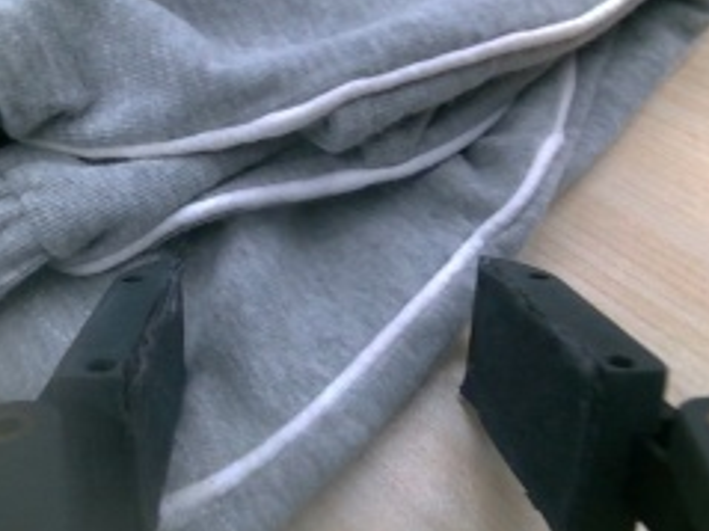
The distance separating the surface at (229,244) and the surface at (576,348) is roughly 2.0 inches.
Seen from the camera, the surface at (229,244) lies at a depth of 3.8 inches.
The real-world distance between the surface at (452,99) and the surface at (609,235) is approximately 1.8 inches.
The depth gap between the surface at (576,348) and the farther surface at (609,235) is 2.3 inches.
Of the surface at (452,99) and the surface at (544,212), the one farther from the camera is the surface at (544,212).
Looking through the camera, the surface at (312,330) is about 3.7 inches away.
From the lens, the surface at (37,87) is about 3.3 inches away.
